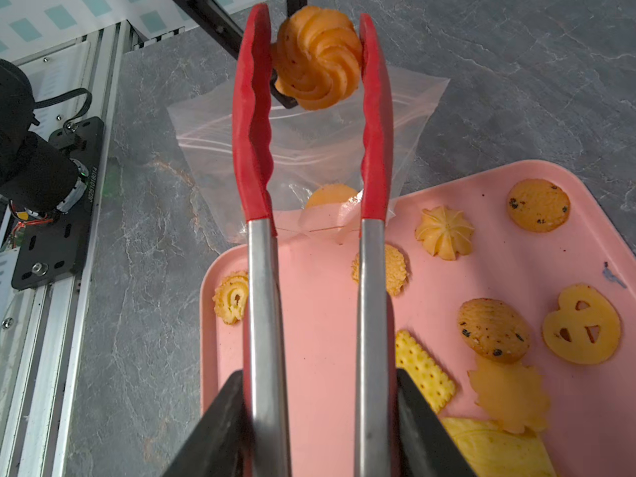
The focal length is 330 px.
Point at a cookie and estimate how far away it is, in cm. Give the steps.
Location: (496, 331)
Endpoints: (479, 354), (507, 305)
Span in pixels = √((507 − 479)² + (354 − 305)²) = 56 px
Physical span ≈ 3.9 cm
Distance = focal length × physical span / span in pixels = 330 × 3.9 / 56 = 23.0 cm
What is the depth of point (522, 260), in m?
0.24
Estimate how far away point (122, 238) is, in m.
0.33
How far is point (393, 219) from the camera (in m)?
0.28
